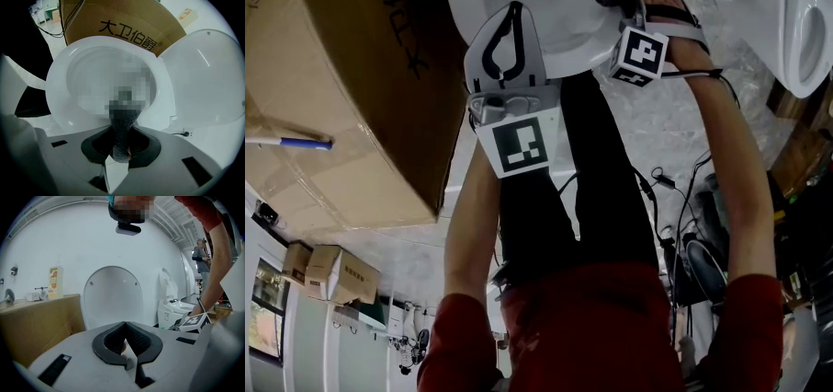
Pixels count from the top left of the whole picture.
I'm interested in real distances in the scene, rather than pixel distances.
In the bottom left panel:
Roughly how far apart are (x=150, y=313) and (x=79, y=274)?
79.8 centimetres

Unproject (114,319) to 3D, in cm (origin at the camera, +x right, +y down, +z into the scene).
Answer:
(-5.4, 15.8, 32.6)

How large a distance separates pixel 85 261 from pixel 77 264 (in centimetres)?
7.3

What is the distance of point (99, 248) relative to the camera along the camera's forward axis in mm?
440

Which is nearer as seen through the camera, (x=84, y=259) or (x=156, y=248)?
(x=84, y=259)

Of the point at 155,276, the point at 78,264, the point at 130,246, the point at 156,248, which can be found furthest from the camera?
the point at 156,248

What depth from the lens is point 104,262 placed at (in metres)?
0.45

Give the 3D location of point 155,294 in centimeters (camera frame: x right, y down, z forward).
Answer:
(38.0, 1.2, 65.3)

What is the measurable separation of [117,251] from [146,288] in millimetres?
494

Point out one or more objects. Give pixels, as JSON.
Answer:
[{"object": "raised lid", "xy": [112, 296]}]

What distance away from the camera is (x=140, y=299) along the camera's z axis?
40.0 centimetres

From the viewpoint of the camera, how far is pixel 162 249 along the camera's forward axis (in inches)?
34.48

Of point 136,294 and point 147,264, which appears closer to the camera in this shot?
point 136,294

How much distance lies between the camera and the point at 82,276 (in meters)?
0.38

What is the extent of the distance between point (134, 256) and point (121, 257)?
0.17 meters

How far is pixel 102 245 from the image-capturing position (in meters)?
0.45

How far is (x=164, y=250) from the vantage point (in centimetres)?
91.2

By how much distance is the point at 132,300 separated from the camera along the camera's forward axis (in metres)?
0.38
